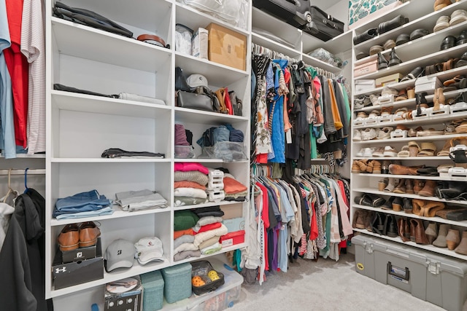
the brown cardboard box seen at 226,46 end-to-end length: 42 cm
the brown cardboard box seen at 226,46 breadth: 29 cm
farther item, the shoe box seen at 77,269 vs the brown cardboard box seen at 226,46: The brown cardboard box
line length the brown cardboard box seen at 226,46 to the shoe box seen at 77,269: 171 cm
